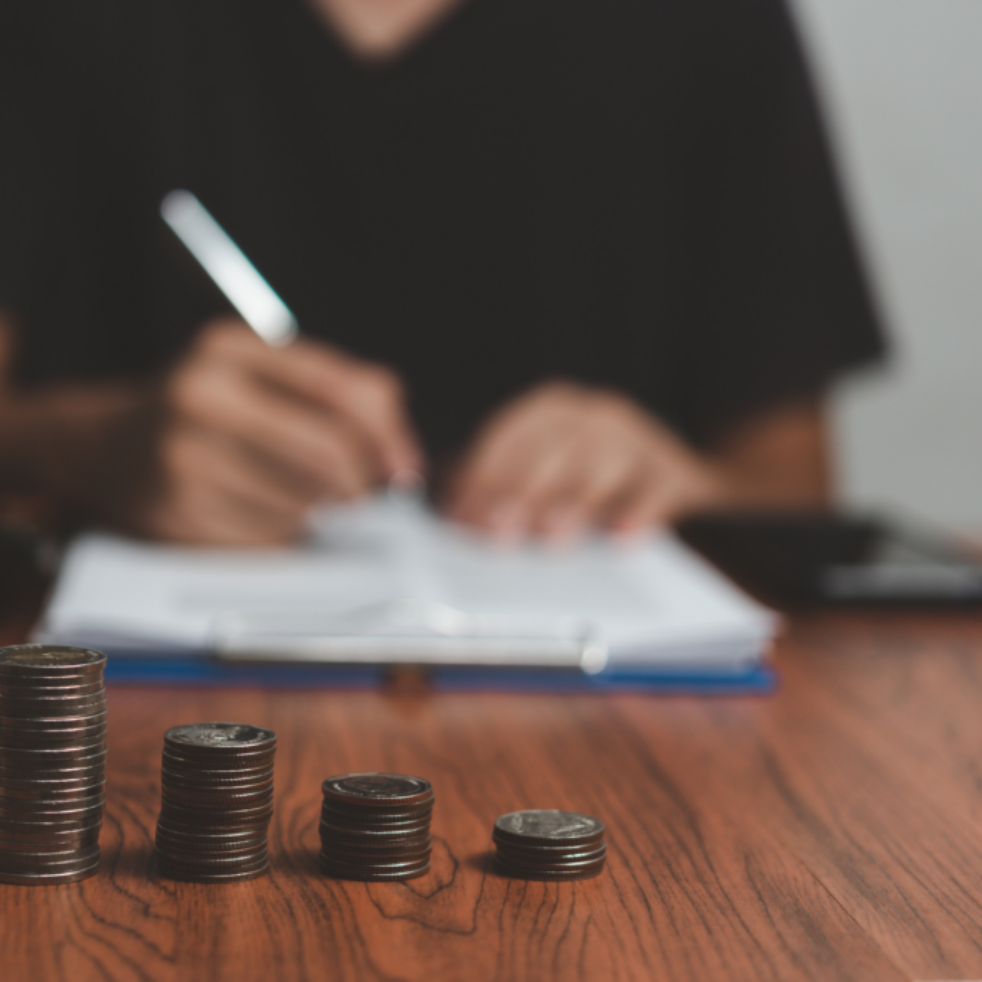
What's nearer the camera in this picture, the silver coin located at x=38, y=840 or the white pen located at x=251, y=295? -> silver coin
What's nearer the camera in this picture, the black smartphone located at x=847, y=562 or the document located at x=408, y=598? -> document
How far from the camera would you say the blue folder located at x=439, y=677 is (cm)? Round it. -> 52
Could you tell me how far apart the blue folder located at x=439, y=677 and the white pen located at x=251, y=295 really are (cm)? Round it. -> 29
